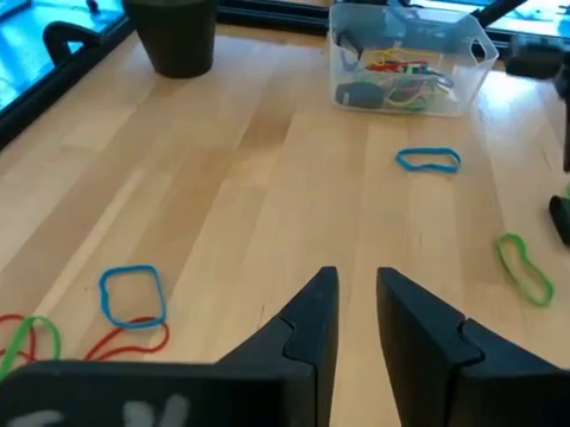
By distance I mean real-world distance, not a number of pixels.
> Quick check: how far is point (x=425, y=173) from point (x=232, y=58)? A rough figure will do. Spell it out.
Thirty-four centimetres
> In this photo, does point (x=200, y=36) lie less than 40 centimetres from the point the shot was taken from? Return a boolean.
False
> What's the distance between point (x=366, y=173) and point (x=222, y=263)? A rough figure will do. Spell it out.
Eighteen centimetres
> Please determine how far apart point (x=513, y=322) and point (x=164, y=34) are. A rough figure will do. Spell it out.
Forty-nine centimetres
